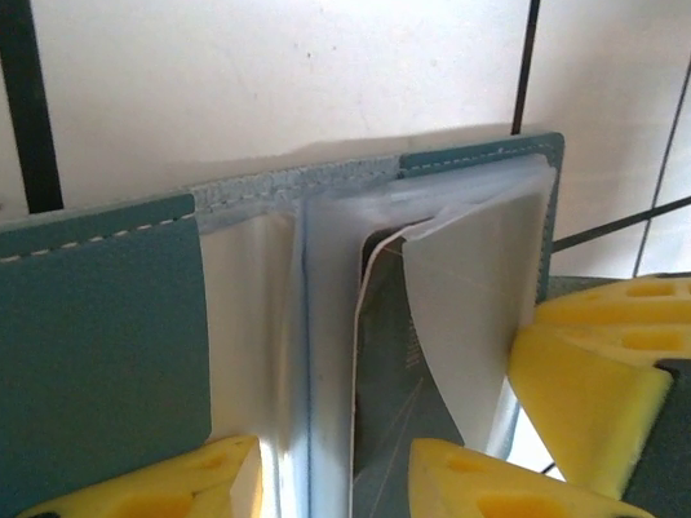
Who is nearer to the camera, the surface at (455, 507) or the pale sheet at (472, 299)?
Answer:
surface at (455, 507)
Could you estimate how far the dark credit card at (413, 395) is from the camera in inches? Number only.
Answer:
4.0
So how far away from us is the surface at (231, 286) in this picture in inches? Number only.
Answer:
3.2
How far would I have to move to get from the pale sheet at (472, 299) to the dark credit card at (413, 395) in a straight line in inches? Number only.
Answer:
0.9
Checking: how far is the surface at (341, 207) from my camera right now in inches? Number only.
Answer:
3.4
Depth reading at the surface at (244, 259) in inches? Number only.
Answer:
3.2
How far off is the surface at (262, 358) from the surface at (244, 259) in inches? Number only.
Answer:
0.7
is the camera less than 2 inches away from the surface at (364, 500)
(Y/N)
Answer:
N
